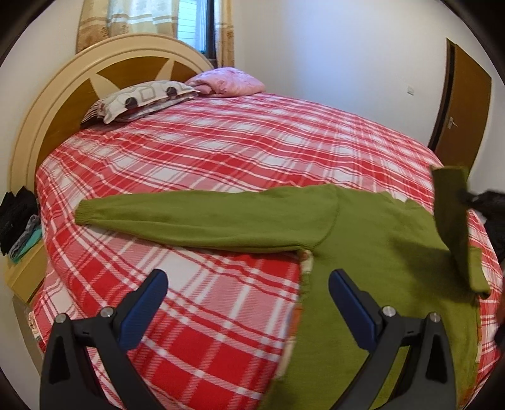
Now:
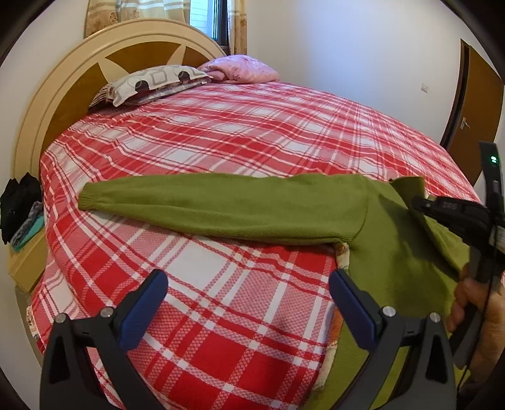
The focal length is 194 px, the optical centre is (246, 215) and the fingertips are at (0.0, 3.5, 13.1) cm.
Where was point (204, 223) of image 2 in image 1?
[181, 235]
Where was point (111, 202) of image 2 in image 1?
[103, 218]
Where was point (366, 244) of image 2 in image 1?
[330, 250]
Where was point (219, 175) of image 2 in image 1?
[198, 192]
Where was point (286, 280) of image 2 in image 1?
[251, 284]
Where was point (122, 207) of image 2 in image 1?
[113, 222]
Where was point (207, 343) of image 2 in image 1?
[182, 334]
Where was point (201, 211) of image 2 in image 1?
[179, 226]
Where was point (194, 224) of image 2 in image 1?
[174, 236]
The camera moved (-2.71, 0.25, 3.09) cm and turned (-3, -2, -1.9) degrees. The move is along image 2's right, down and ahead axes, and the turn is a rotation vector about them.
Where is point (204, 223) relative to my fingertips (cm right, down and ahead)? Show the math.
Same point in image 1: (181, 235)
Lens distortion: too large to triangulate
Depth ≈ 19.6 cm
Right of the camera ≈ -4.4 cm
Down from the camera ≈ 0.8 cm
Offset = (right, down, depth) - fingertips = (-4.4, 0.8, 19.6) - (0.0, 3.5, 13.1) = (-4.4, -2.7, 6.5) cm
Is that point where the fingertips would close? no
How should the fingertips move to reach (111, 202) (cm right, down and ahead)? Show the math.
Same point in image 1: (103, 218)
Lens distortion: too large to triangulate
Depth ≈ 21.1 cm
Right of the camera ≈ -18.0 cm
Down from the camera ≈ -1.7 cm
Offset = (right, down, depth) - fingertips = (-18.0, -1.7, 21.1) - (0.0, 3.5, 13.1) = (-18.0, -5.2, 8.0) cm
Is that point where the fingertips would close? no
